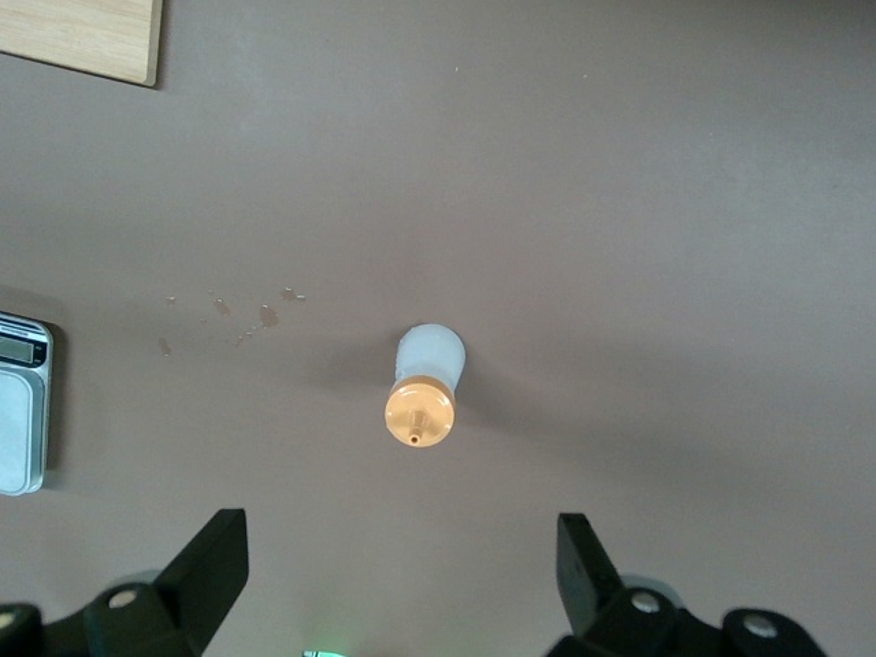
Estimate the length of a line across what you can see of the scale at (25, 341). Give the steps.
Actual size ≈ 19.3 cm
Opposite edges: (26, 319), (26, 492)
Size in the image = 492 − 319 = 173 px
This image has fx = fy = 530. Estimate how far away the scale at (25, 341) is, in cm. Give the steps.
Depth = focal length × actual size / size in the image = 530 × 19.3 / 173 = 59.1 cm
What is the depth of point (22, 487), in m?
0.576
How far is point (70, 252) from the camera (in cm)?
54.8
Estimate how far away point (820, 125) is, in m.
0.492
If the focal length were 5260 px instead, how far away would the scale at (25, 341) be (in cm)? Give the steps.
Depth = focal length × actual size / size in the image = 5260 × 19.3 / 173 = 586.8 cm
